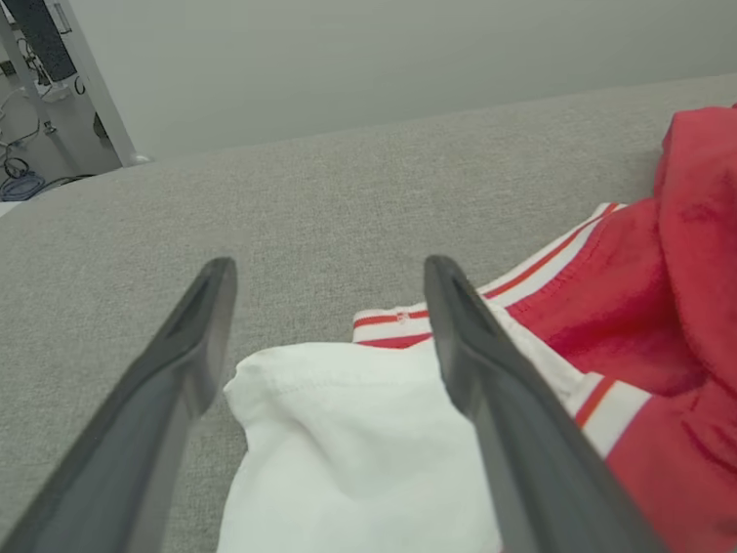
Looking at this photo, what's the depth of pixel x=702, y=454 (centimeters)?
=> 15.4cm
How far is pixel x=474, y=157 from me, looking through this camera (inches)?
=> 13.0in
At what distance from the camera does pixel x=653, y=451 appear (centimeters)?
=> 15.4cm
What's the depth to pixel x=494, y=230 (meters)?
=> 0.272m
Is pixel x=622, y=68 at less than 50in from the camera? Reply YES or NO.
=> YES
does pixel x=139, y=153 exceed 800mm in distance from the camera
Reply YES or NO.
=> NO
